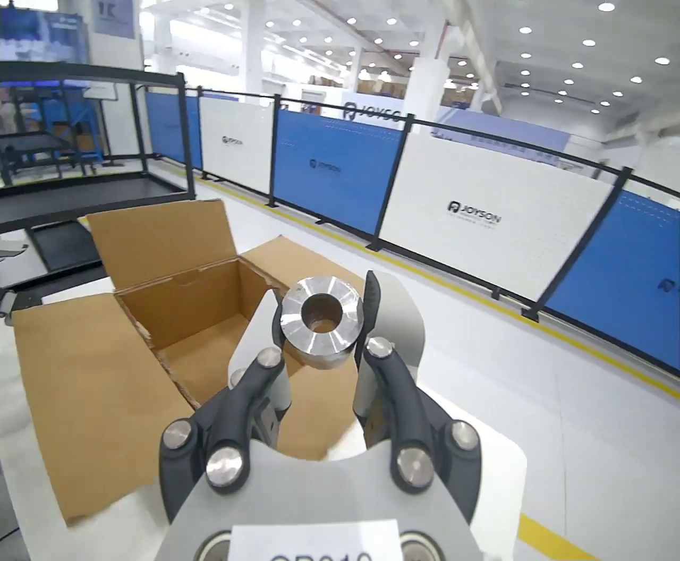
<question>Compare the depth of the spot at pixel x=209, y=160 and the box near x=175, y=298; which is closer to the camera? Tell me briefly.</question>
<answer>Looks like the box near x=175, y=298.</answer>
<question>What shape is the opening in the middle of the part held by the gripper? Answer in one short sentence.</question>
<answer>The opening is round.</answer>
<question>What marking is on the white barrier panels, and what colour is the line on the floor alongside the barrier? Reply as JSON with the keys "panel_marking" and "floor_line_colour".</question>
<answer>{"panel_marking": "JOYSON logo", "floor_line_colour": "yellow"}</answer>
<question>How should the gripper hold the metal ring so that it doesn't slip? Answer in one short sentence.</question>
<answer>Grip it firmly on opposite sides of its smooth outer surface.</answer>
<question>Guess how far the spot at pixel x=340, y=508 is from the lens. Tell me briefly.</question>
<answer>Roughly 0.05 meters.</answer>
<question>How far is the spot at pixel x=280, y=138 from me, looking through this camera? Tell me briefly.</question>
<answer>That's 2.64 meters.</answer>
